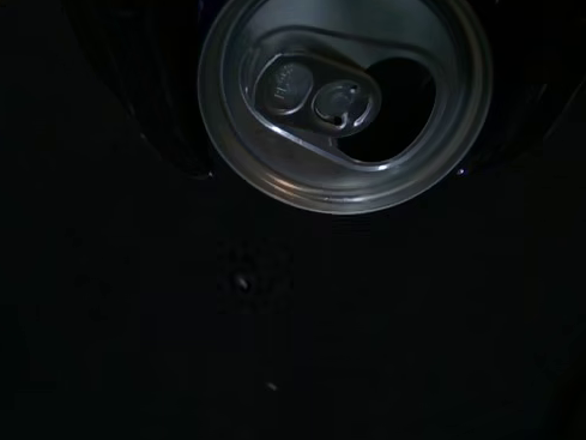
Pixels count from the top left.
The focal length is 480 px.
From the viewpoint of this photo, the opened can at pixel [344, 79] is 3 inches away.
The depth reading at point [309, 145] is 4 inches.
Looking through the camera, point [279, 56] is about 3 inches away.
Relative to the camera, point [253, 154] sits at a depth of 4 inches.
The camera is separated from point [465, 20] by 3 inches.
